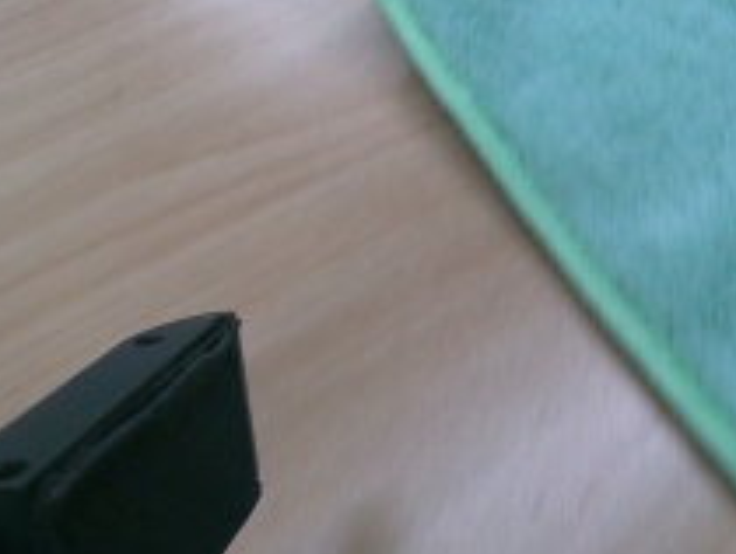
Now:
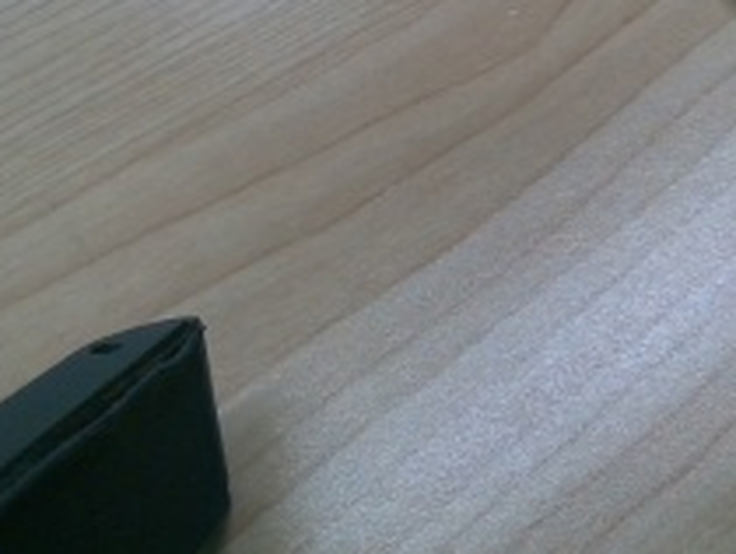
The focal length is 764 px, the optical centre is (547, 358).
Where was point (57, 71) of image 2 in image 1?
out of view
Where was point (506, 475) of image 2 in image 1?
out of view
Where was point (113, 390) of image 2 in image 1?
on the gripper
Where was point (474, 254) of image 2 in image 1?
out of view
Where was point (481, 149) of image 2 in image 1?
out of view
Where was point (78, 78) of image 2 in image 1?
out of view
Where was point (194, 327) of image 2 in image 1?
on the gripper
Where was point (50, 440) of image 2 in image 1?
on the gripper
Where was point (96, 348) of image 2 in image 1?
on the gripper
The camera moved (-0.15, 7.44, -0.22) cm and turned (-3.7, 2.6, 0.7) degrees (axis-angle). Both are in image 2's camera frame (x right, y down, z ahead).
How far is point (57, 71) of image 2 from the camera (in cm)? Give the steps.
Match in image 1: out of view, so can't triangulate
Estimated depth ≈ 12.3 cm
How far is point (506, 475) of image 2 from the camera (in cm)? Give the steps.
Match in image 1: out of view, so can't triangulate
Estimated depth ≈ 9.8 cm
